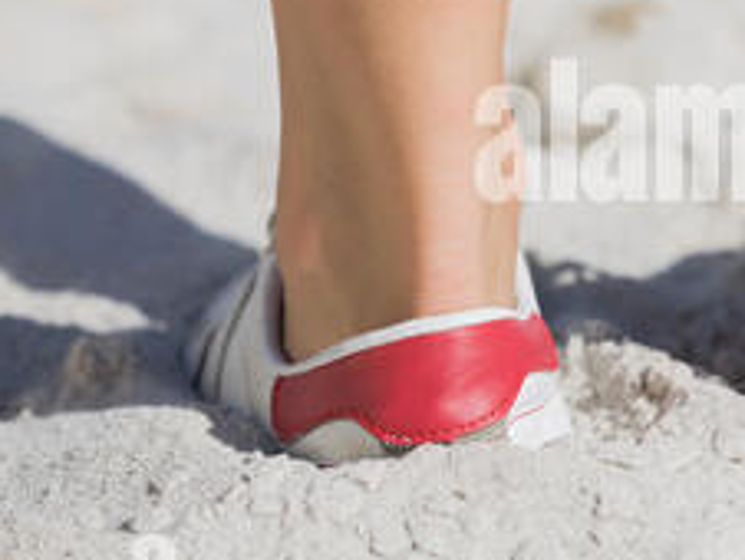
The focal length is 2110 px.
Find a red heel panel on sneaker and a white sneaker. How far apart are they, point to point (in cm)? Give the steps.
Red heel panel on sneaker: at (420, 383), depth ≈ 53.2 cm
White sneaker: at (380, 377), depth ≈ 53.5 cm
Difference in the image plane ≈ 1.0 cm
Depth difference = 53.5 − 53.2 = 0.3 cm
Total distance = √(difference in the image plane² + depth difference²) = √(1.0² + 0.3²) = 1.0 cm
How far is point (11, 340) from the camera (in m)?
0.631
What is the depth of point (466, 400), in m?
0.532
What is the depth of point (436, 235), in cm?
53.4
